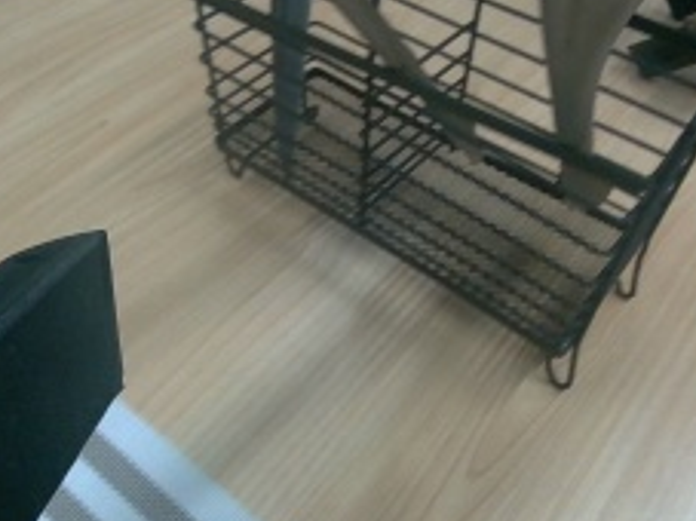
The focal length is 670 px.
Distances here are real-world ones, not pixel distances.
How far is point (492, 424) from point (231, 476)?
10.8 centimetres

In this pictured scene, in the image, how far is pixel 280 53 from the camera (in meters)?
0.308

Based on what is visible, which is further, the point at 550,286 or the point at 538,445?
the point at 550,286

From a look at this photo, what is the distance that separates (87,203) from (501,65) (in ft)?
0.884

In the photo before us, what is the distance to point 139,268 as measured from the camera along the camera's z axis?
32.8 centimetres

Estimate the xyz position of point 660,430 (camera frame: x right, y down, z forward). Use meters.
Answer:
(0.131, 0.071, 0.276)

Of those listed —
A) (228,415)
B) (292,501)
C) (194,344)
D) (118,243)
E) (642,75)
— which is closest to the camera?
(292,501)

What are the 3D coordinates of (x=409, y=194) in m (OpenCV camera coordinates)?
(0.033, -0.036, 0.357)

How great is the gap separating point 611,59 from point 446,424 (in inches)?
11.41

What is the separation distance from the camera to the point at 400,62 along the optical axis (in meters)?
0.214

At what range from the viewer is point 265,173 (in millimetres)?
363

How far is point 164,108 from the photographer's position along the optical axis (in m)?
0.402

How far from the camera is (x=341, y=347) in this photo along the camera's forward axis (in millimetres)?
300

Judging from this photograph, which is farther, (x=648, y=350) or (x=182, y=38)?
(x=182, y=38)

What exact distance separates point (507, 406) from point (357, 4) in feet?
0.589

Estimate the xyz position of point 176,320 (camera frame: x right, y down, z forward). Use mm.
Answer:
(-79, 27, 310)

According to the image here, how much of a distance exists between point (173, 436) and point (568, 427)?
163 millimetres

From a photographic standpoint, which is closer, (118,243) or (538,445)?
(538,445)

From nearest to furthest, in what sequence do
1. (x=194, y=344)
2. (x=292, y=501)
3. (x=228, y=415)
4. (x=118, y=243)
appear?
1. (x=292, y=501)
2. (x=228, y=415)
3. (x=194, y=344)
4. (x=118, y=243)

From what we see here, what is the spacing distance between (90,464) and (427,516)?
5.29 inches

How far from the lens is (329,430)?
0.277 m

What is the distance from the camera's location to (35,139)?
0.385m

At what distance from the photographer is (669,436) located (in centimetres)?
27.5
